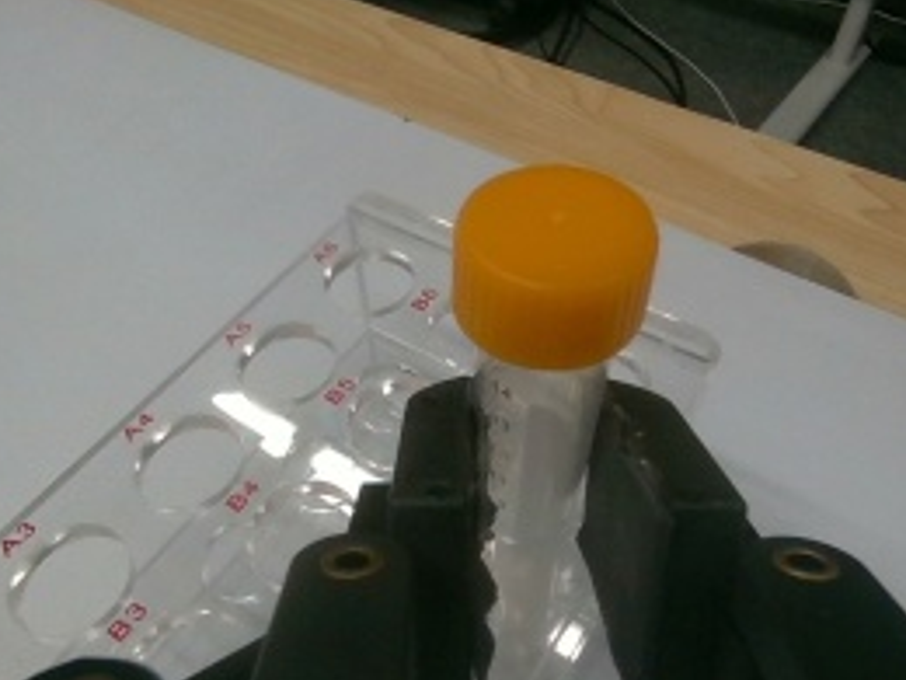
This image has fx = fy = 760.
how wide would u say the orange cap located at (555, 224) is
[cm] Format: JSON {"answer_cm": 1.6}
